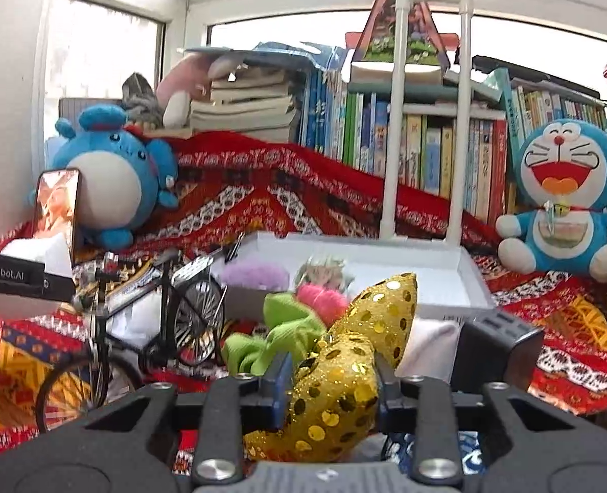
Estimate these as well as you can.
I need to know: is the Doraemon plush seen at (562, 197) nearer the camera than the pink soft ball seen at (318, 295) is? nope
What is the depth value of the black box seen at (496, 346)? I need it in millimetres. about 181 mm
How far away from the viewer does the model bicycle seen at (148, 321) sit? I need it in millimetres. about 265 mm
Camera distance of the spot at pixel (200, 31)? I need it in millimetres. about 850 mm
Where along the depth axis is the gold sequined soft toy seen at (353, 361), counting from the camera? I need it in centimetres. about 11.7 cm
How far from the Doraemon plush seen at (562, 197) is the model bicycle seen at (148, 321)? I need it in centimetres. about 51.3 cm
